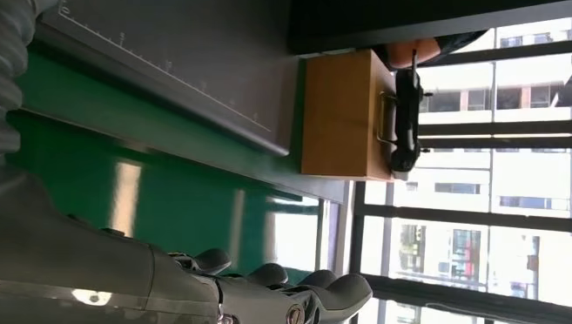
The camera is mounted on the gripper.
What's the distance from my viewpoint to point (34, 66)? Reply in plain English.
Approximately 271 mm.
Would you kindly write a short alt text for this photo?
A sideways view of a grey robotic hand near a green surface, a brown box and bright windows.
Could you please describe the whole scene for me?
The view is turned on its side and shows a grey robotic hand and arm along the lower left, near a green surface with shiny reflections and a dark grey panel with scale markings. A brown box with a handle sits beyond, with a black object resting against it. Large windows on the right let in bright daylight and show a pale building outside.
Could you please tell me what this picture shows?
It shows a robot's grey hand in a room with a green surface, a brown box with a black object by it, and large windows facing another building.
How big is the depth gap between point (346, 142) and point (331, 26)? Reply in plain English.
My estimate is 141 mm.
